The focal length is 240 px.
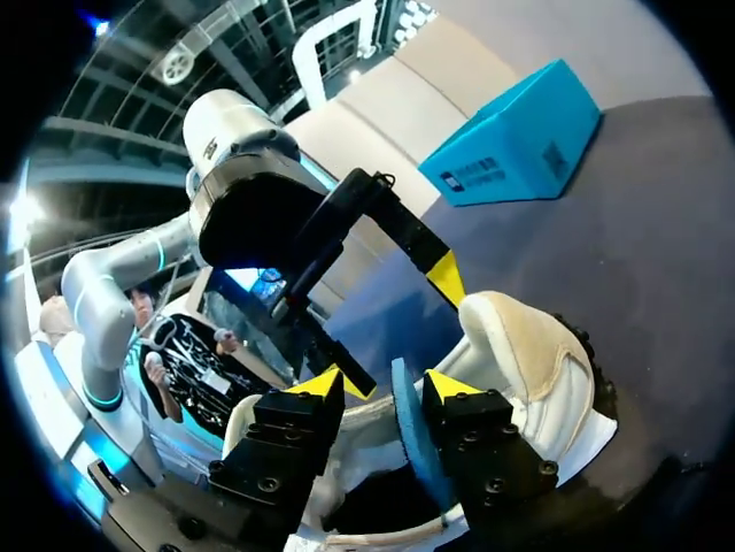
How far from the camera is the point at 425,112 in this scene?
6.076 feet

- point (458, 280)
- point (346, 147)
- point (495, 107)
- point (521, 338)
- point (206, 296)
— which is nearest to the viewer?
point (521, 338)

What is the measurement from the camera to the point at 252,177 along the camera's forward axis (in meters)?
0.095

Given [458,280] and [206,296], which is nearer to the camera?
[458,280]

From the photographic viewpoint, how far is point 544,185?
0.866 ft

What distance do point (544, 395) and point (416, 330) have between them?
29.0 cm

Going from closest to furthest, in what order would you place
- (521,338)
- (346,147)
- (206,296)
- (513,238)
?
(521,338)
(513,238)
(346,147)
(206,296)

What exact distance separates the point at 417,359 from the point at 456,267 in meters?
0.202

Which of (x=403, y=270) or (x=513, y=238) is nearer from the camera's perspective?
(x=513, y=238)

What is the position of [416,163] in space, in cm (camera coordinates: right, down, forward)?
(28.9, -106.2, 197.0)

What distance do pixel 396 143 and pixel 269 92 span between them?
3.986 metres

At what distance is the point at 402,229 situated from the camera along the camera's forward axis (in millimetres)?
141

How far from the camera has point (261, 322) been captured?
2126 mm

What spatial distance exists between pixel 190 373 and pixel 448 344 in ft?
3.874

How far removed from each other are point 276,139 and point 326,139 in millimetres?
1861

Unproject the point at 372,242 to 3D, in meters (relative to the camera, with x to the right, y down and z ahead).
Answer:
(-0.089, -0.320, 1.891)

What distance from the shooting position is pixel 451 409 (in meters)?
0.072

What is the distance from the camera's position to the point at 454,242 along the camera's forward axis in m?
0.458

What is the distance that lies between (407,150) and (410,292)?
6.235ft

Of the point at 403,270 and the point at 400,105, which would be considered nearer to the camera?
the point at 403,270

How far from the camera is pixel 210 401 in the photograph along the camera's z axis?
2.662 feet

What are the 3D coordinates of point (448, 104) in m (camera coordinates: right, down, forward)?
(0.638, -1.766, 1.856)

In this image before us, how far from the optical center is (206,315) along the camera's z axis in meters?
2.083
